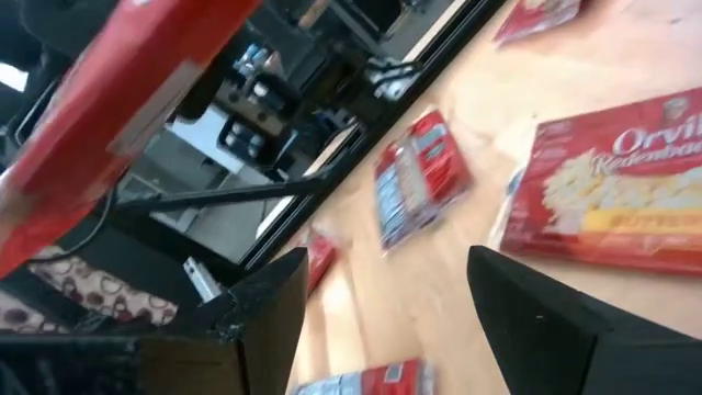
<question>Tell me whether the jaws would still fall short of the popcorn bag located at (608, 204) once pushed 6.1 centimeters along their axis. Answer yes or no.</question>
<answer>yes</answer>
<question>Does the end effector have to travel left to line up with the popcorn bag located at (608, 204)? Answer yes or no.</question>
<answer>no</answer>
